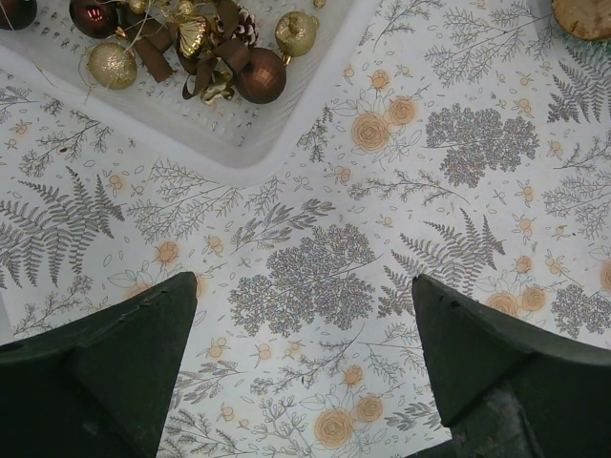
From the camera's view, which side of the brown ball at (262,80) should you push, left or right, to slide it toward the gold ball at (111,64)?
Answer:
right
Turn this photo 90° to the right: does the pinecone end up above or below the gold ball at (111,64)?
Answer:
below
